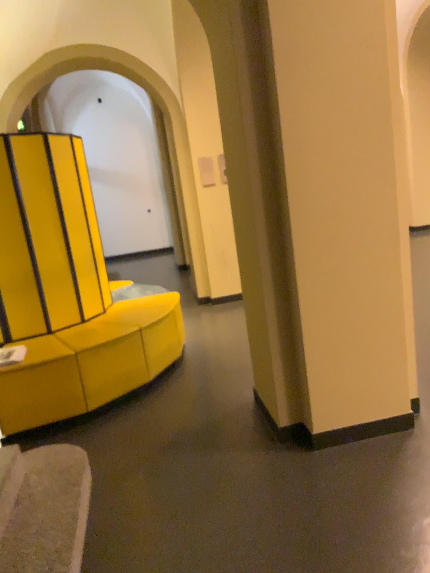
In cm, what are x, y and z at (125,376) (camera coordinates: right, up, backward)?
(-62, -67, -336)

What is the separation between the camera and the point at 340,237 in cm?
231

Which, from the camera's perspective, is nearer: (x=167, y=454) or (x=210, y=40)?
(x=210, y=40)

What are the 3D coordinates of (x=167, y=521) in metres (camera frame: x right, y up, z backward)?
(-0.20, -1.05, -2.10)

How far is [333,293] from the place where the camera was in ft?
7.75

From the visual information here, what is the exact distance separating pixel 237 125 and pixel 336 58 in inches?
21.2

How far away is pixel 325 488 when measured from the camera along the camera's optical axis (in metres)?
2.17

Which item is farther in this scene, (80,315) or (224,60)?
(80,315)

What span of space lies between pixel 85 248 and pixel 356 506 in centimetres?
271

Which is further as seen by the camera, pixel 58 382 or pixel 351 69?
pixel 58 382

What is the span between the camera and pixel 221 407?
3.09 m

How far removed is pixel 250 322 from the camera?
114 inches

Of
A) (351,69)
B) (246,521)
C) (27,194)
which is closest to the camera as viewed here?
(246,521)

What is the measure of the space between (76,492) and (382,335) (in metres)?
1.64

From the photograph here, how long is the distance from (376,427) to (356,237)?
3.34 feet

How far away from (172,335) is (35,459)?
1.51 m

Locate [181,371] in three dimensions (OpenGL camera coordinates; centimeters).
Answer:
(-26, -72, -379)

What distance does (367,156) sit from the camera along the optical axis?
7.43 feet

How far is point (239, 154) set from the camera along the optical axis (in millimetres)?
2412

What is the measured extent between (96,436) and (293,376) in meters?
1.25

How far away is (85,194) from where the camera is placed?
12.7 feet

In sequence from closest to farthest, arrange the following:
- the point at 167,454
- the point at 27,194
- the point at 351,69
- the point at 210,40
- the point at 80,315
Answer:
the point at 351,69, the point at 210,40, the point at 167,454, the point at 27,194, the point at 80,315

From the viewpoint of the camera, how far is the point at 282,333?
2500 millimetres
